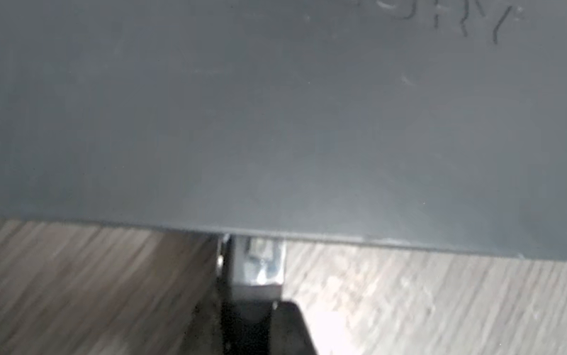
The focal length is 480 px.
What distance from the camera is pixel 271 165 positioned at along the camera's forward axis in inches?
3.63

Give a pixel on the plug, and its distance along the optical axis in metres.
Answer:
(253, 259), 0.096 metres

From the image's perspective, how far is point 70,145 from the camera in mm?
75

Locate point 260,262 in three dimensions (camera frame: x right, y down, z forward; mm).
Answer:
(-5, 14, 97)

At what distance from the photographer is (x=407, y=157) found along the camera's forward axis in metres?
0.107

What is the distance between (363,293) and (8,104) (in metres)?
0.091

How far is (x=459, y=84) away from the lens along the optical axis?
4.49 inches

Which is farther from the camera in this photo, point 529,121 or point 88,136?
point 529,121

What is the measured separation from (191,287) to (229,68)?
0.149ft

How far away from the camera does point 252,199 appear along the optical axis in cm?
9.0

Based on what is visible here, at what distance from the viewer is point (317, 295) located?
4.80 inches

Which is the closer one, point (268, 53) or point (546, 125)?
point (268, 53)

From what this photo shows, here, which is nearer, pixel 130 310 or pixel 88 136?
pixel 88 136

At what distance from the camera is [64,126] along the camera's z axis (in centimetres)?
7.5

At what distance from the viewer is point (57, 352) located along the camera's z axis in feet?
0.308

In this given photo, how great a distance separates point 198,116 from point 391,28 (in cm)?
4.9

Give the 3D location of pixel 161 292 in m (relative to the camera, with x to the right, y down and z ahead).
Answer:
(-0.025, 0.021, 0.104)

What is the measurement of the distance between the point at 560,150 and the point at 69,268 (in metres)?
0.116
